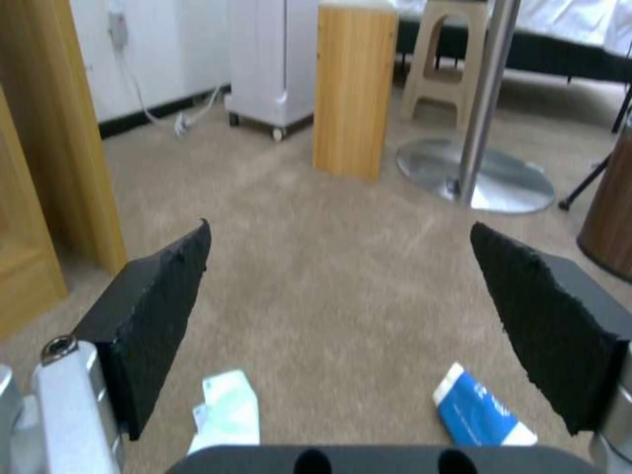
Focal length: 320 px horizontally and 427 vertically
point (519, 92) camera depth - 2369 mm.
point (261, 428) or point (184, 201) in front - Point (261, 428).
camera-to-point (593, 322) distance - 74 mm.
